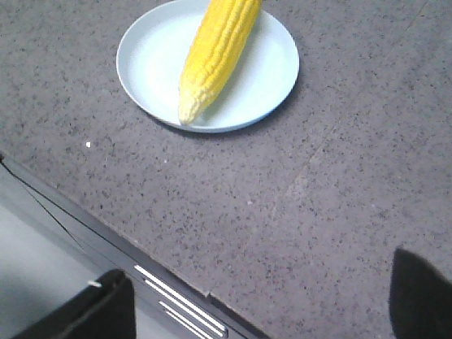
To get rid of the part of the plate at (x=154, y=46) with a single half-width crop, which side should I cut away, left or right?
left

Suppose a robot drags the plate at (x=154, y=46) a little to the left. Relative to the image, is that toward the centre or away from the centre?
away from the centre

